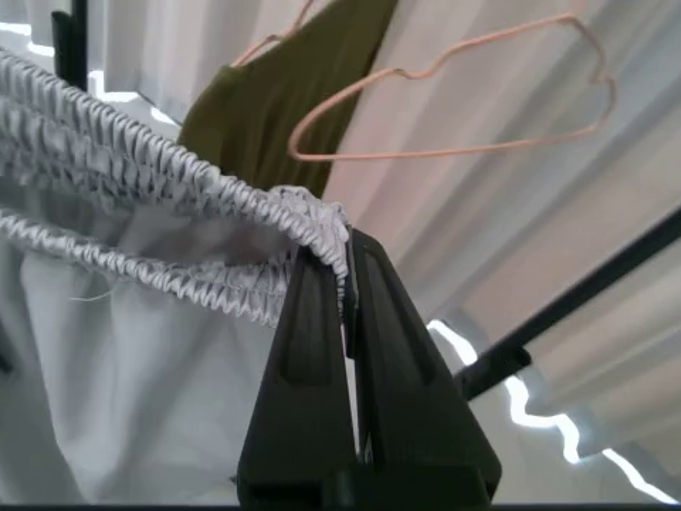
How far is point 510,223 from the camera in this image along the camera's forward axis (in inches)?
46.30

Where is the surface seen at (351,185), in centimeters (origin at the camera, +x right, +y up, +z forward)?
(2.9, 21.5, 141.0)

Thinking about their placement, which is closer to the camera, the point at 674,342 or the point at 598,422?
the point at 674,342

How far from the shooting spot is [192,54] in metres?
1.383

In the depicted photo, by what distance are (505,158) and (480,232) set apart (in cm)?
21.0

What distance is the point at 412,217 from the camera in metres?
1.335

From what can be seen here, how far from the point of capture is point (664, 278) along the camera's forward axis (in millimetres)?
1106

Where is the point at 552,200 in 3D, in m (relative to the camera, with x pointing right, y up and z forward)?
(0.486, 0.127, 1.104)

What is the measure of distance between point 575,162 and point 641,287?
362mm

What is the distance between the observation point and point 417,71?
1.112 m

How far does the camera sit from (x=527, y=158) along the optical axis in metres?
1.089

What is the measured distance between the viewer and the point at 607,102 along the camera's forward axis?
3.135ft

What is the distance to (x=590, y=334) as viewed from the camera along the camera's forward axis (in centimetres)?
127.7

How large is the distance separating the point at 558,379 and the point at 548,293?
1.030 ft

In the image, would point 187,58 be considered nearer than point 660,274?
No

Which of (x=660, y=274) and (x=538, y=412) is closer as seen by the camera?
(x=660, y=274)

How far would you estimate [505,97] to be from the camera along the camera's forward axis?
1046mm

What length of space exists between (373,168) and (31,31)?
1.351m

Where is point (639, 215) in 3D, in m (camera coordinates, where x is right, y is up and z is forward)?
(0.649, 0.089, 1.058)

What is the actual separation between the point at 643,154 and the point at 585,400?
2.473ft

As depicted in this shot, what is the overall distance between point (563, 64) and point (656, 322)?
2.168 ft
